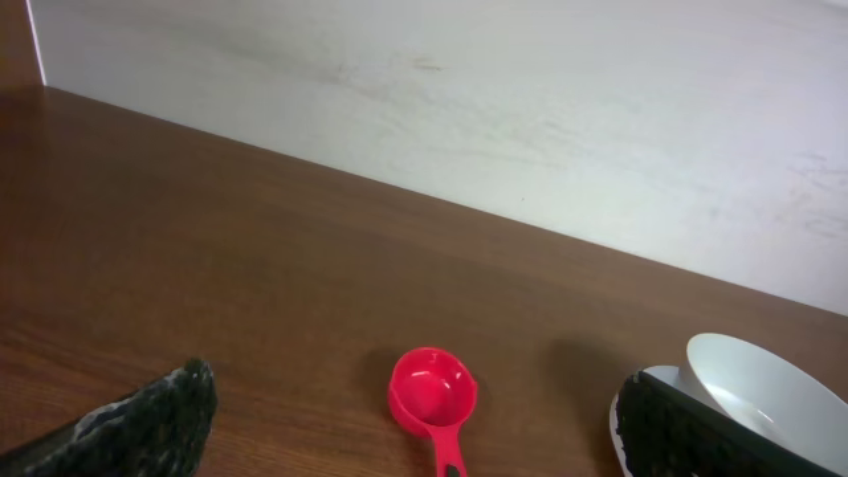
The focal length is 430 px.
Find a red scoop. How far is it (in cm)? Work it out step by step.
Position in the image: (431, 386)
Edges: (390, 406), (468, 416)
Size in the image = sqrt((468 - 390)^2 + (416 - 406)^2) = 79 px
Actual size: about 5.2 cm
Distance from the camera = focal length * actual size / size in the image = 430 * 5.2 / 79 = 28.3 cm
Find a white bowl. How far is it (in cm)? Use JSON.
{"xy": [734, 376], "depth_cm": 33.4}
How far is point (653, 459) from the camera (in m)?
0.084
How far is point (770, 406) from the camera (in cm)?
32.5
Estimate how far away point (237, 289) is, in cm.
35.6
